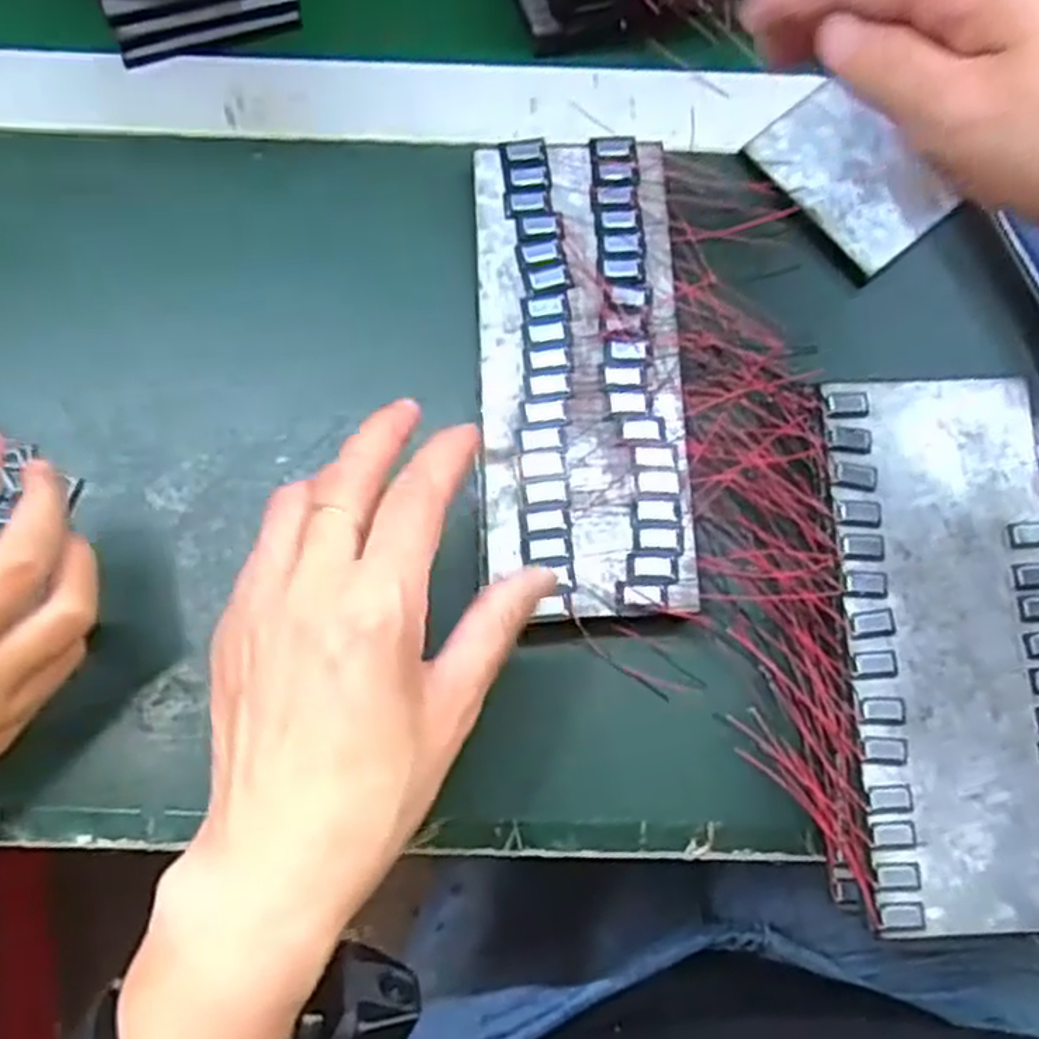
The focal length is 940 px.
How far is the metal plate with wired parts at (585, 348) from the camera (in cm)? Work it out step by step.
Opposite edges: (579, 142), (594, 619)
Real size ≈ 19.4 cm
Size in the image = √((594 − 579)² + (619 − 142)²) = 477 px
Depth = focal length × real size ÷ size in the image = 940 × 19.4 ÷ 477 = 38.2 cm
